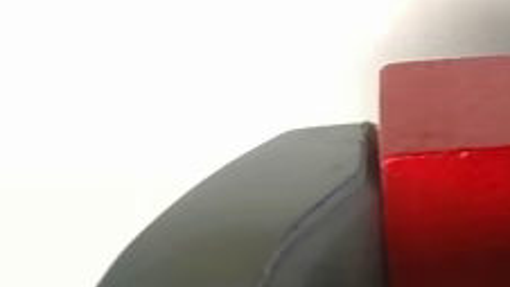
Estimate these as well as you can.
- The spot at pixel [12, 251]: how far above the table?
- It's 0.0 centimetres up.
